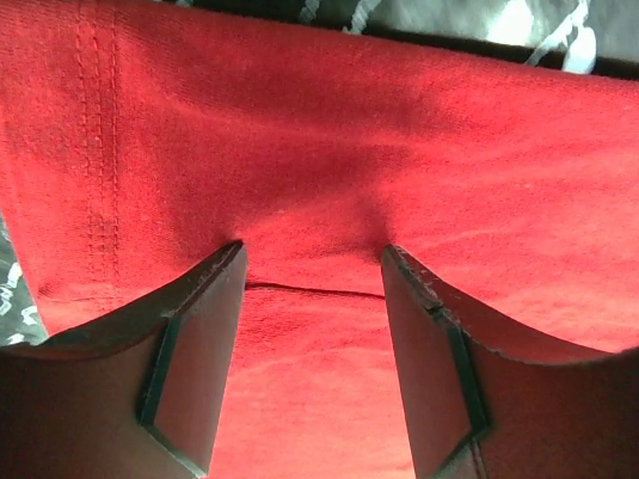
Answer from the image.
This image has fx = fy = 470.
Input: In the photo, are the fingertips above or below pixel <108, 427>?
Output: above
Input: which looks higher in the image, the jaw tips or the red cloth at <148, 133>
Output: the red cloth at <148, 133>
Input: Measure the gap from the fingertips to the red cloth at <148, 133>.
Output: 6.2 cm
